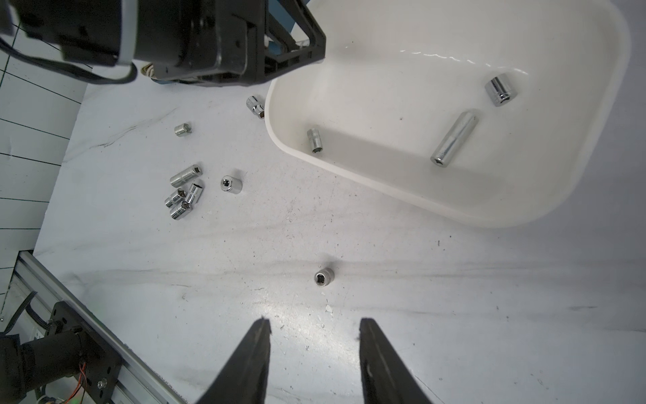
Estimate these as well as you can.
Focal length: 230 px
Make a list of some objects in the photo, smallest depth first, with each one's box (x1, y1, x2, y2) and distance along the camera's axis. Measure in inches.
silver metal socket: [485, 73, 517, 107], 8.1 in
silver metal socket: [431, 111, 479, 168], 8.3 in
silver metal socket: [314, 268, 334, 287], 9.2 in
silver metal socket: [307, 128, 323, 153], 10.4 in
silver metal socket: [221, 176, 242, 194], 11.8 in
silver metal socket: [246, 96, 264, 119], 12.4 in
silver metal socket: [185, 183, 203, 206], 12.8 in
silver metal socket: [170, 200, 192, 220], 12.9 in
silver metal socket: [170, 165, 203, 188], 13.0 in
silver metal socket: [165, 188, 187, 208], 13.3 in
silver metal socket: [174, 123, 192, 137], 13.9 in

